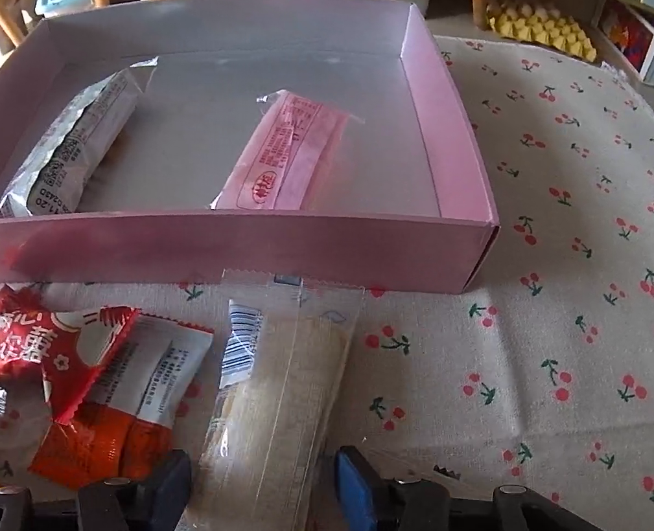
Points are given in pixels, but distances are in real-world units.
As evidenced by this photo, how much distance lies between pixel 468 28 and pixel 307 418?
1.125 m

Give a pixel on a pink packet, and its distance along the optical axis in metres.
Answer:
(291, 155), 0.202 metres

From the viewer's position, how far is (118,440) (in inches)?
5.66

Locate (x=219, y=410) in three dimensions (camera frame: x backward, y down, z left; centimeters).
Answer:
(-13.2, 4.2, 3.1)

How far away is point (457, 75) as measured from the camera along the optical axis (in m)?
0.304

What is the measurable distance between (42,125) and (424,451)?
0.275 meters

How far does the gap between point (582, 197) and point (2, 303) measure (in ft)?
0.951

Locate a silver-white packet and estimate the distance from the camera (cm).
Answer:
[78, 149], 20.2 cm

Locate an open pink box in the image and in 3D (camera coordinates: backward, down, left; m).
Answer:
(200,253), at (-0.178, -0.005, 0.047)

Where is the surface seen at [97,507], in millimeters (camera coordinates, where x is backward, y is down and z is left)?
(-72, 43, 41)

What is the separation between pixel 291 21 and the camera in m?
0.290

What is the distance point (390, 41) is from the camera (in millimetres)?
300

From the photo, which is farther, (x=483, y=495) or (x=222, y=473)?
(x=483, y=495)

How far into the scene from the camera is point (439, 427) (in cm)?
16.6

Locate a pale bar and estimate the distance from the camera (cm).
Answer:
(276,407), 12.8 cm

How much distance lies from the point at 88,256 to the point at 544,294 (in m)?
0.195

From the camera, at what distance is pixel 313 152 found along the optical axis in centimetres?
20.4

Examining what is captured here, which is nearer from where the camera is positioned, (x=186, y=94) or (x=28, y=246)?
(x=28, y=246)

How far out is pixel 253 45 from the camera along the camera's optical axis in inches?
11.85

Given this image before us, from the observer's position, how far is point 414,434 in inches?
6.46

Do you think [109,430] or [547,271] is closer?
[109,430]

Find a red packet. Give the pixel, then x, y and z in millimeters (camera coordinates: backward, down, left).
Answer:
[39,337], at (-148, 23, 102)
